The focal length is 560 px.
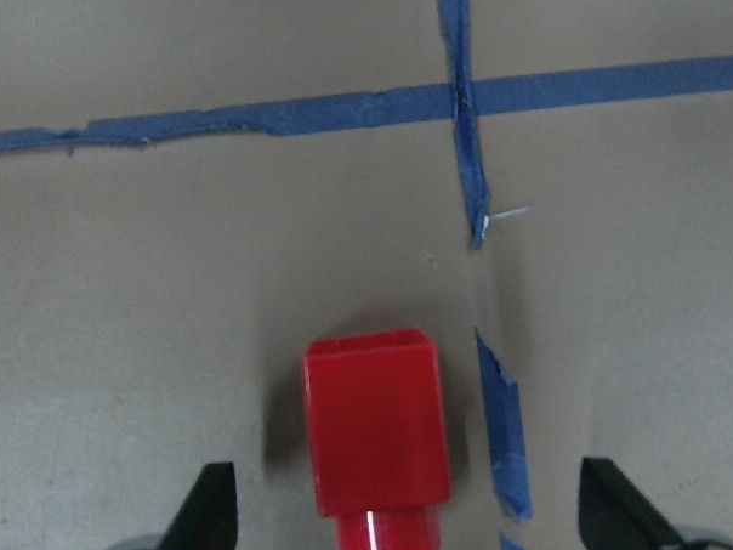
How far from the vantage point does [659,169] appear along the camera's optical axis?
163mm

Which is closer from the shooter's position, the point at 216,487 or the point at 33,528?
the point at 216,487

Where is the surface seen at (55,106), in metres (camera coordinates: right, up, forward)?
(-0.088, 0.048, 0.158)

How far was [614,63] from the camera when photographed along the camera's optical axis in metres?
0.16

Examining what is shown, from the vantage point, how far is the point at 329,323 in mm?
161

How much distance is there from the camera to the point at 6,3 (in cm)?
15.7

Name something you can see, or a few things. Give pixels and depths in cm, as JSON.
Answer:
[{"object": "red block", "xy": [374, 427], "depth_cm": 13.0}]

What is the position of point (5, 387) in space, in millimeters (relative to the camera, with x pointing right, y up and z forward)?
(-102, -32, 159)

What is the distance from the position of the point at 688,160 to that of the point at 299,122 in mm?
113

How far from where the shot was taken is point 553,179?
16.2 centimetres

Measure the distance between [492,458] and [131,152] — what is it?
135 millimetres

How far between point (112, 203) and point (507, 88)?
4.61 inches

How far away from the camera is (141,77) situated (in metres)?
0.16

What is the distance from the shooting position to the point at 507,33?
6.35 inches

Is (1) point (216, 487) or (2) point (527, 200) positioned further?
(2) point (527, 200)

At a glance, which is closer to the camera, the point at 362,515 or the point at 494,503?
the point at 362,515

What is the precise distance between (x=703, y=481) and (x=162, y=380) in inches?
6.28

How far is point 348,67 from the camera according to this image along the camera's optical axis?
160mm
